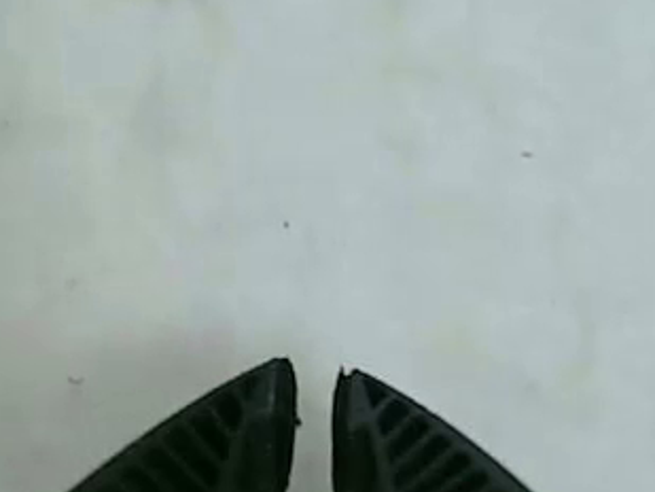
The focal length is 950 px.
**Question:** As seen in the photo, which lies farther from the camera: the spot at 408,461 or the spot at 514,423?
**Answer:** spot at 514,423

**Question:** The spot at 266,401 and the spot at 32,283: which is further from the camera?
**Answer:** spot at 32,283

**Question:** Give me the direct distance from the spot at 408,461 to the spot at 422,45. [cm] No need to be exact.
**Answer:** 8

